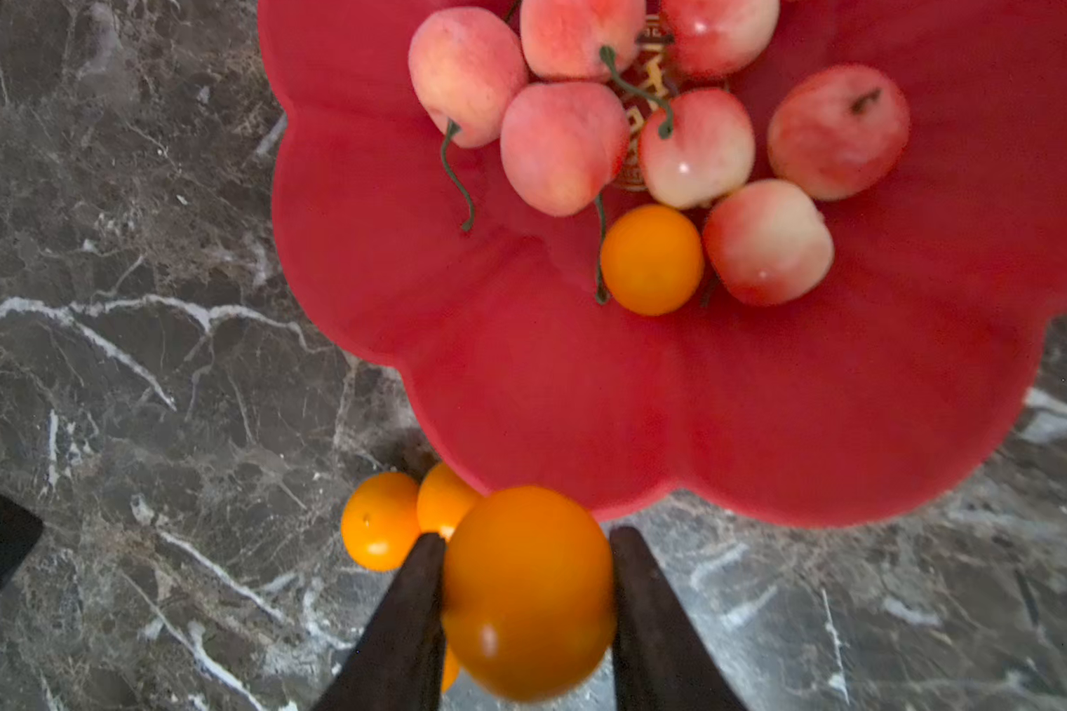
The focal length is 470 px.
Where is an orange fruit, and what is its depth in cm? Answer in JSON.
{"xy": [378, 525], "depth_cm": 17.4}
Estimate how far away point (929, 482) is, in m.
0.108
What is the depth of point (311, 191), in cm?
16.4
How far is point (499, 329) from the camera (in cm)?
16.6
